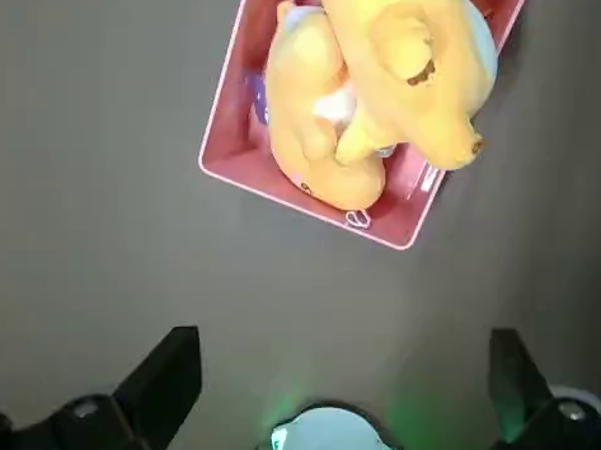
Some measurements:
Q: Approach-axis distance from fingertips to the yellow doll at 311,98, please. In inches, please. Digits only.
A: 12.0
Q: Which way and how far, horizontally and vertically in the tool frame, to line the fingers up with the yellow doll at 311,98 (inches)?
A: 2.1 to the left and 3.3 up
